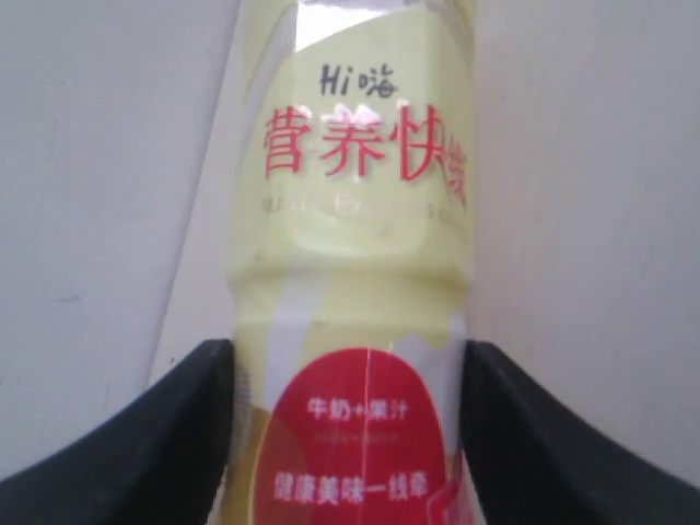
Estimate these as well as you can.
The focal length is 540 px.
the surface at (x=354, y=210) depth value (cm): 9.9
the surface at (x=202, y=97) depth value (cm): 23.6
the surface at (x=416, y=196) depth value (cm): 10.0
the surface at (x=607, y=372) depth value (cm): 13.6
